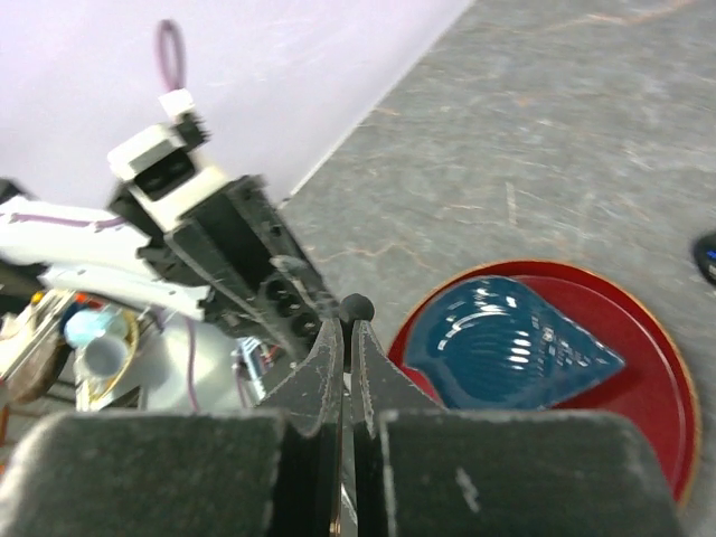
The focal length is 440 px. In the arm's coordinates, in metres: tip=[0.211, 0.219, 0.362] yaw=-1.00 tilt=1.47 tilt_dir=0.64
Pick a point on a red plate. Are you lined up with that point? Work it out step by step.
Red plate: at (652, 392)
Going straight down, the gripper lands at: (568, 467)
Gap right in the picture ≈ 0.085 m
Gap up in the picture ≈ 0.050 m
Picture right, in the arm's axes = (cos(yaw), sin(yaw)) = (cos(-1.00), sin(-1.00)) = (0.540, -0.841)
Picture up, in the arm's axes = (-sin(yaw), cos(yaw)) = (0.841, 0.540)
Move = gap right · picture right + gap up · picture up = 0.085 · (0.540, -0.841) + 0.050 · (0.841, 0.540) = (0.088, -0.044) m
Target = tip + move = (0.211, 0.219) + (0.088, -0.044) = (0.299, 0.175) m
Distance to move = √(0.088² + (-0.044)²) = 0.098 m
Lined up (within 0.02 m)? 0.098 ≥ 0.02, so no
